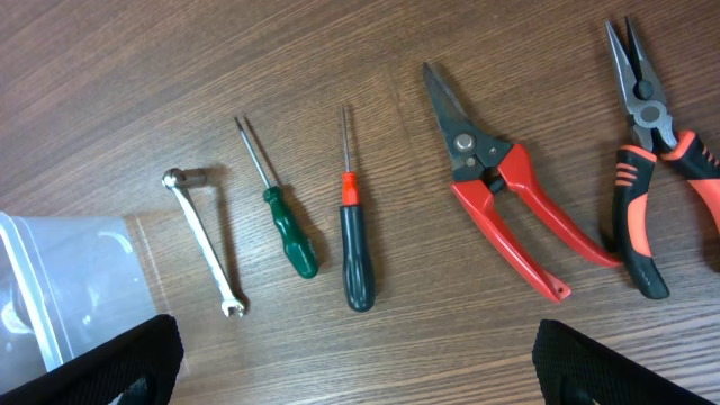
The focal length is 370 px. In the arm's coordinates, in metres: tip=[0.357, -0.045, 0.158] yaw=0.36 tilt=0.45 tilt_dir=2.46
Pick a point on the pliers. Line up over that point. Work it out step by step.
Pliers: pixel (484, 155)
Where the gripper would land: (414, 240)
Offset right in the image ≈ 0.045 m
Offset up in the image ≈ 0.059 m
Image right, in the arm's axes = (cos(yaw), sin(yaw)) = (cos(0.36), sin(0.36)) = (0.936, 0.352)
Image up, in the arm's axes = (-sin(yaw), cos(yaw)) = (-0.352, 0.936)
Move = offset right * image right + offset up * image up = 0.045 * (0.936, 0.352) + 0.059 * (-0.352, 0.936) = (0.021, 0.071) m
Goal = tip + move = (0.357, -0.045) + (0.021, 0.071) = (0.378, 0.026) m
Length of the move = sqrt(0.021^2 + 0.071^2) = 0.074 m
Lined up already (within 0.02 m)? 0.074 >= 0.02, so no
